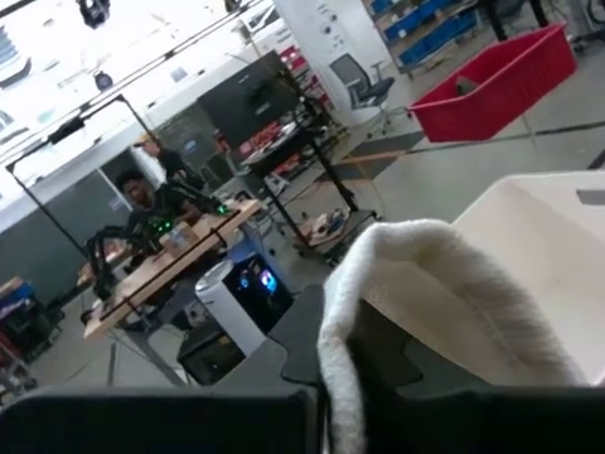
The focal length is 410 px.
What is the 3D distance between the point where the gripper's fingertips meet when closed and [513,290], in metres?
0.051

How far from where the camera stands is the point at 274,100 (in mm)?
2757

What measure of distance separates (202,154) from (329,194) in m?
1.701

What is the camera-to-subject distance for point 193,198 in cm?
287.7

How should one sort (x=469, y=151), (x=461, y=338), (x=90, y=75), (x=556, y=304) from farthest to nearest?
1. (x=90, y=75)
2. (x=469, y=151)
3. (x=556, y=304)
4. (x=461, y=338)

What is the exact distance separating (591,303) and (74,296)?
5.179m

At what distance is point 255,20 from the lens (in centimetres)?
483.9

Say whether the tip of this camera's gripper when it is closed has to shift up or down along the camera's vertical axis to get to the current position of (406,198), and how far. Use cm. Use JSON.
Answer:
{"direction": "up", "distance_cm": 24.1}

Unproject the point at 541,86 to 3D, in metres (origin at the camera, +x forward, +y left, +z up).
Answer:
(1.613, -0.933, 0.549)

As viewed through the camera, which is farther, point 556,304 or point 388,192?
point 388,192

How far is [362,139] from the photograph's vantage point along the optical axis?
5.026 meters

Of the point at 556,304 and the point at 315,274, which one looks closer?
the point at 556,304

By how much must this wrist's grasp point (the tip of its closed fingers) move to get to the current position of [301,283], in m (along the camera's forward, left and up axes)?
(2.877, 0.015, -0.390)

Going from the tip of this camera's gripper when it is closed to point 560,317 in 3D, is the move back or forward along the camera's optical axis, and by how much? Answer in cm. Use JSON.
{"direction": "forward", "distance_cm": 50.5}

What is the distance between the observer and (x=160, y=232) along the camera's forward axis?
287.1cm

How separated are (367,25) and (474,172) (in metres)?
2.993

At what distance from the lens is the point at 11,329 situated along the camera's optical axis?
449.1 cm

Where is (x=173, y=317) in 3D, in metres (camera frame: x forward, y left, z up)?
(2.607, 0.837, -0.583)

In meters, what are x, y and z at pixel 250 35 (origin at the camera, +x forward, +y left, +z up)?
(4.853, 0.628, 2.278)

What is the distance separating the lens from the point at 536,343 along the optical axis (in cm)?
11.3

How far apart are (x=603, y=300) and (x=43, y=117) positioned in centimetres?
499.3

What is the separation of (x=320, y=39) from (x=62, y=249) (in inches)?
156.19

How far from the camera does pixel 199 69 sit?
15.449ft

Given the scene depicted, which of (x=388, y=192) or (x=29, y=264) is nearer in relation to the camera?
(x=388, y=192)

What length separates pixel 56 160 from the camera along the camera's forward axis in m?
4.144

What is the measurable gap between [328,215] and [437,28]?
3271 millimetres

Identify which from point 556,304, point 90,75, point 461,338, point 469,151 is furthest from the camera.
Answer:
point 90,75
